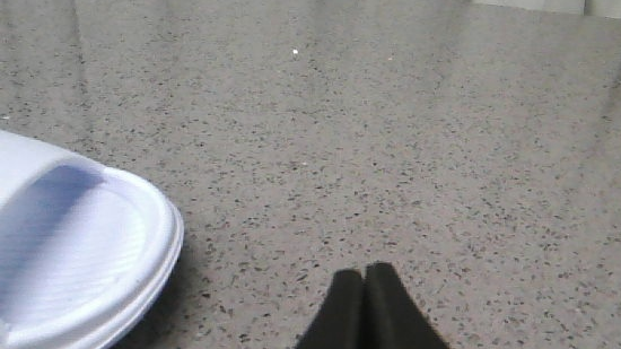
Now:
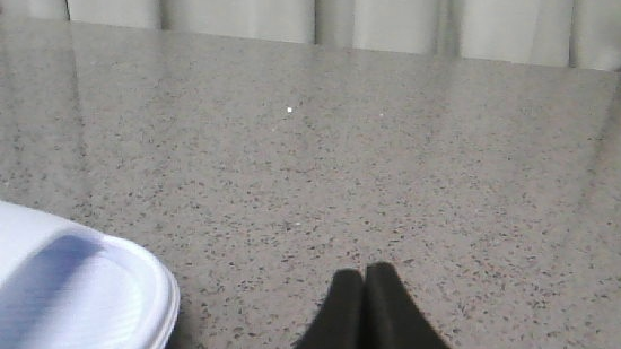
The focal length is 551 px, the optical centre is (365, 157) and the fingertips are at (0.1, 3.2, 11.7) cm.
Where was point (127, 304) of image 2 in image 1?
[130, 235]
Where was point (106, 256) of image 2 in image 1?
[108, 189]
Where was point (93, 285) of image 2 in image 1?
[95, 216]
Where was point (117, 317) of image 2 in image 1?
[120, 248]
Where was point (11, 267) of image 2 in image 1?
[10, 194]
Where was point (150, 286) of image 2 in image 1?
[153, 220]
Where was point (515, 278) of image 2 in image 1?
[526, 221]
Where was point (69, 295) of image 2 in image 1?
[70, 225]
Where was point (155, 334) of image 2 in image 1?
[157, 266]
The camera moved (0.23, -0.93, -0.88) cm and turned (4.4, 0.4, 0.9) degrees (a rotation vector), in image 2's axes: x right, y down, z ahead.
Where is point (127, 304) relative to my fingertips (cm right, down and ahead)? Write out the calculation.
Match in image 1: (130, 235)
Lens distortion: small
Corrected for the turn = (130, 235) rotated by (-4.4, -0.4, -0.9) degrees = (124, 283)
Disparity in y = 283 - 304 = -21 px
Pixels from centre = 283 - 157 = 126 px
Depth = (focal length * move down - pixels from centre * move ahead) / disparity = (551 * (-0.93) - 126 * (-0.88)) / (-21) = (-512.43 - (-110.88)) / (-21) = -401.55 / (-21) = 19.1 cm
Right of the camera = (x - centre x) * depth / focal length = (127 - 365) * 19.1 / 551 = -8.3 cm
Down from the camera = (y - centre y) * depth / focal length = (304 - 157) * 19.1 / 551 = 5.1 cm
Offset = (right, down, depth) - fingertips = (-8.3, 5.1, 19.1) - (0.1, 3.2, 11.7) = (-8.4, 1.9, 7.4) cm
Between the fingers? no
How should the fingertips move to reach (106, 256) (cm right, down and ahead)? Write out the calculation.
Match in image 1: (108, 189)
Lens distortion: small
Corrected for the turn = (108, 189) rotated by (-4.4, -0.4, -0.9) degrees = (102, 236)
Disparity in y = 236 - 256 = -20 px
Pixels from centre = 236 - 157 = 79 px
Depth = (focal length * move down - pixels from centre * move ahead) / disparity = (551 * (-0.93) - 79 * (-0.88)) / (-20) = (-512.43 - (-69.52)) / (-20) = -442.91 / (-20) = 22.1 cm
Right of the camera = (x - centre x) * depth / focal length = (106 - 365) * 22.1 / 551 = -10.4 cm
Down from the camera = (y - centre y) * depth / focal length = (256 - 157) * 22.1 / 551 = 4.0 cm
Offset = (right, down, depth) - fingertips = (-10.4, 4.0, 22.1) - (0.1, 3.2, 11.7) = (-10.5, 0.8, 10.4) cm
Between the fingers? no
